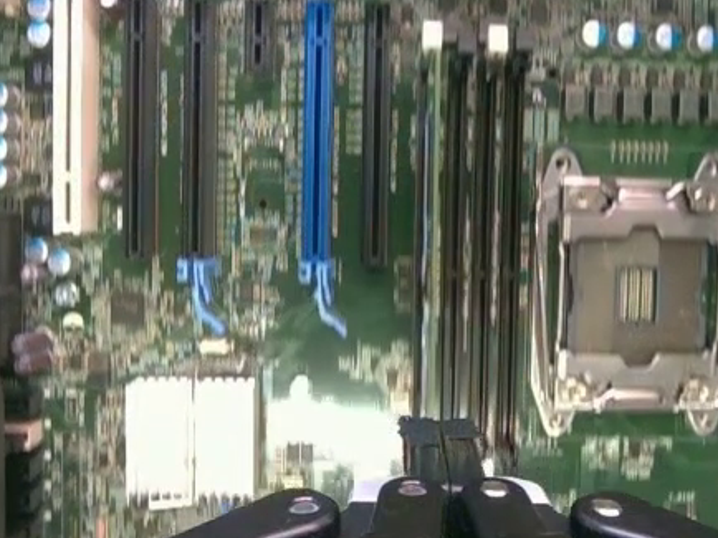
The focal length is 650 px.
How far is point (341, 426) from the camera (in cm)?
23.6
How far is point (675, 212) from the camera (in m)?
0.230
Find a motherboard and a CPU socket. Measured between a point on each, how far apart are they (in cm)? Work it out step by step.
Motherboard: pixel (497, 141), depth ~ 23.3 cm
CPU socket: pixel (636, 290), depth ~ 23.6 cm
Gap across the image ~ 7.4 cm
Depth gap = 23.6 - 23.3 = 0.3 cm
Distance = sqrt(gap across the image**2 + depth gap**2) = sqrt(7.4**2 + 0.3**2) = 7.4 cm
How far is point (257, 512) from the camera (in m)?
0.098
